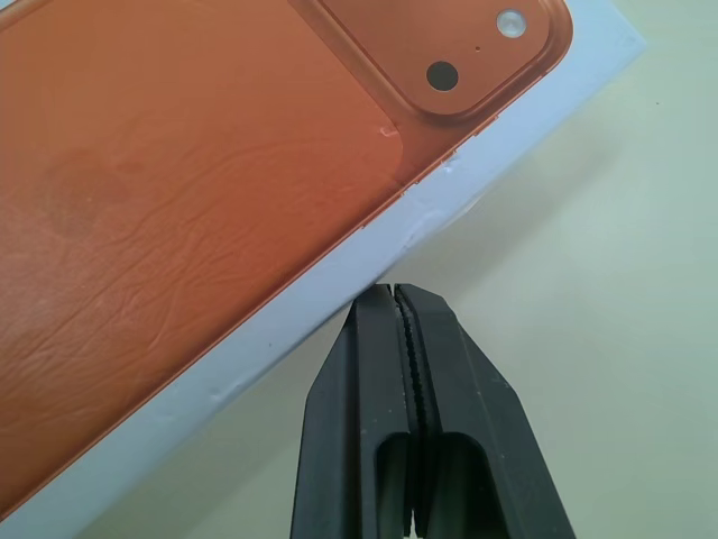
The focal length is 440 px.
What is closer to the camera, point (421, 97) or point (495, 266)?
point (421, 97)

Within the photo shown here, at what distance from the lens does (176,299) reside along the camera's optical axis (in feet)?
0.292

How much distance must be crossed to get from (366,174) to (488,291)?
2.19 inches

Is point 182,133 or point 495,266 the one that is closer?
point 182,133

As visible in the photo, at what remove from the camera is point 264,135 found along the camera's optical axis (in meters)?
0.095

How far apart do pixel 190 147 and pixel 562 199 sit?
0.108m

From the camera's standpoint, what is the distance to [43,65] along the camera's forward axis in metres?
0.095

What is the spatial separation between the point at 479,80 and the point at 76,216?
0.090m

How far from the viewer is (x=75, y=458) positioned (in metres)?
0.079

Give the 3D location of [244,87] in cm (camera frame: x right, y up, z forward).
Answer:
(-2.4, 4.0, 9.7)

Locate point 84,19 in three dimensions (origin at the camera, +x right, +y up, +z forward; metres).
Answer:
(-0.059, 0.055, 0.097)

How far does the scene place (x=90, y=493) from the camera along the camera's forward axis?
7.6 cm

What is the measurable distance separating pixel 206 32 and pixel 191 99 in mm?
16

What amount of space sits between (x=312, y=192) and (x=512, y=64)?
5.1 centimetres

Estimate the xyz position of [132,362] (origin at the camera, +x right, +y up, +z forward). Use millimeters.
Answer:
(-43, -18, 86)

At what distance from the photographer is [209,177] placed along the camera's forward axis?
9.3cm

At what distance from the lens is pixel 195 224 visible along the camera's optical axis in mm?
92

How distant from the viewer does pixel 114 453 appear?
7.7 centimetres

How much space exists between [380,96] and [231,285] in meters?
0.052

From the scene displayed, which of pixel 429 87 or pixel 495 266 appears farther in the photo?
pixel 495 266

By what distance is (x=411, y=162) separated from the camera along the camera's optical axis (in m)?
0.096
